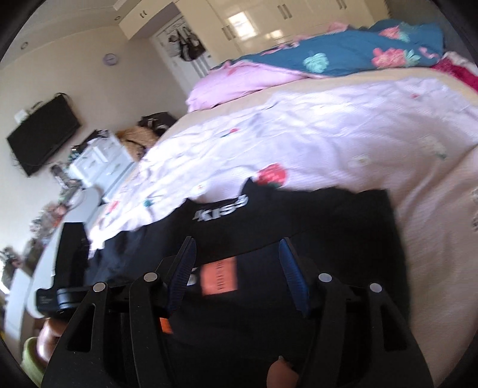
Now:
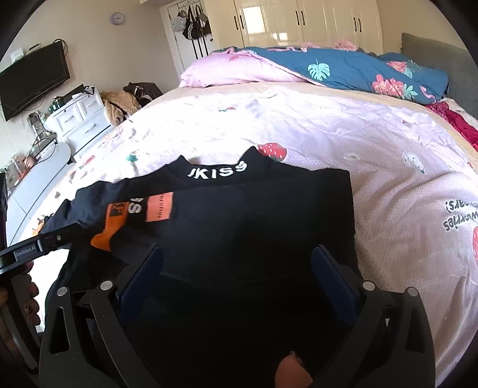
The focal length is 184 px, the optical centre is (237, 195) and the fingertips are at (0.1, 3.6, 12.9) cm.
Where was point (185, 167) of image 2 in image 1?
[192, 209]
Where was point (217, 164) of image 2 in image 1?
[222, 199]
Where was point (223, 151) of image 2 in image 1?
[228, 183]
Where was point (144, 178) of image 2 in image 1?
[159, 223]
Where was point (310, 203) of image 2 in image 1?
[308, 235]
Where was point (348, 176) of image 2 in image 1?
[349, 195]
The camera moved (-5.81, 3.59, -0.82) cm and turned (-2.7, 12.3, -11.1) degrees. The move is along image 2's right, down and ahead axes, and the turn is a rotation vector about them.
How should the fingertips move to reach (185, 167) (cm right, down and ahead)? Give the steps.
Same point in image 1: (192, 209)
Lens distortion: small
With the camera's turn undone = (192, 209) rotated by (2.7, -12.3, 11.1) degrees = (146, 187)
Disparity in x = 146 − 185 = -39 px
Pixels from centre = 146 − 237 = -91 px
Depth = (focal length × move right − pixels from centre × move ahead) ÷ disparity = (184 × (-5.81) − (-91) × (-0.82)) ÷ (-39) = (-1069.04 − 74.62) ÷ (-39) = -1143.66 ÷ (-39) = 29.3 cm
Right of the camera ≈ -8.6 cm
Down from the camera ≈ -4.7 cm
Offset = (right, down, depth) − fingertips = (-8.6, -4.7, 29.3) − (0.1, 3.6, 12.9) = (-8.7, -8.3, 16.4) cm
If I closed now, would that point be between the fingertips? no
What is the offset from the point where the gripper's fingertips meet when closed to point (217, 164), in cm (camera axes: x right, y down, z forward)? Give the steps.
Same point in image 1: (222, 199)
Lens distortion: small
With the camera's turn undone = (222, 199) rotated by (2.7, -12.3, 11.1) degrees = (181, 183)
Disparity in x = 181 − 217 = -36 px
Pixels from centre = 181 − 237 = -56 px
Depth = (focal length × move right − pixels from centre × move ahead) ÷ disparity = (184 × (-5.81) − (-56) × (-0.82)) ÷ (-36) = (-1069.04 − 45.92) ÷ (-36) = -1114.96 ÷ (-36) = 31.0 cm
Right of the camera ≈ -3.5 cm
Down from the camera ≈ -5.5 cm
Offset = (right, down, depth) − fingertips = (-3.5, -5.5, 31.0) − (0.1, 3.6, 12.9) = (-3.6, -9.1, 18.1) cm
If I closed now, would that point be between the fingertips? no
